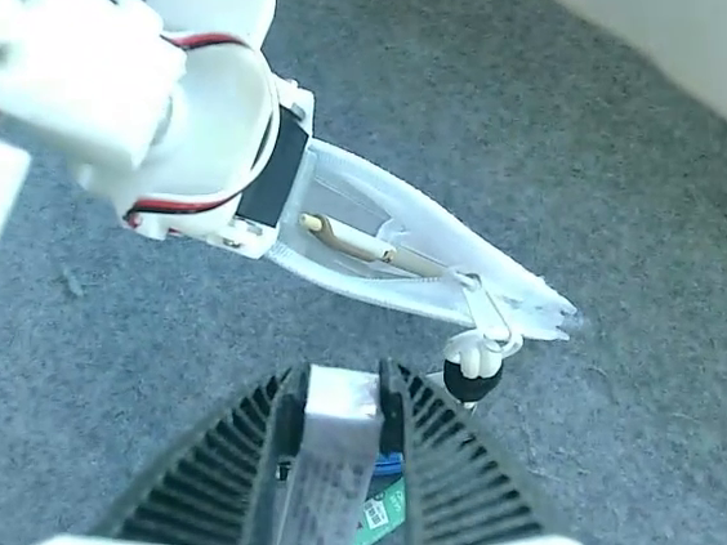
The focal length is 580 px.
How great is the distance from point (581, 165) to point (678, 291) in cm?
11.3

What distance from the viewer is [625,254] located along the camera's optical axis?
1.272 ft

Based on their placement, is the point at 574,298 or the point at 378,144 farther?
the point at 378,144

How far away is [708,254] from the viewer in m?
0.385

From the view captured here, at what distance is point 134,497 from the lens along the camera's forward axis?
0.273ft

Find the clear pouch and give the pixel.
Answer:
(398, 258)

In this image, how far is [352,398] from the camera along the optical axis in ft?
0.401

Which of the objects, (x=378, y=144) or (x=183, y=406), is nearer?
(x=183, y=406)

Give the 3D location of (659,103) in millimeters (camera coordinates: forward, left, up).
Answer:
(447, -230, 131)

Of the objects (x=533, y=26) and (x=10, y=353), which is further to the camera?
(x=533, y=26)

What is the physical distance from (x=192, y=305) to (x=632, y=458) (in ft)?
0.917

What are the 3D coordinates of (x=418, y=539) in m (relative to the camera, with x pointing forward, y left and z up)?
(0.081, -0.008, -0.037)

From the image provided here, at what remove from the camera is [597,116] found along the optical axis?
0.444 meters

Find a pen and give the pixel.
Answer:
(358, 245)

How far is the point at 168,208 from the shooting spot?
142 millimetres

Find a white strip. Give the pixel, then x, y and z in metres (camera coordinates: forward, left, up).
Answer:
(334, 438), at (0.120, 0.006, -0.034)

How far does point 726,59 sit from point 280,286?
360 mm

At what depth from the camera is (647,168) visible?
1.377ft

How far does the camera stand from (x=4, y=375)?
14.02 inches
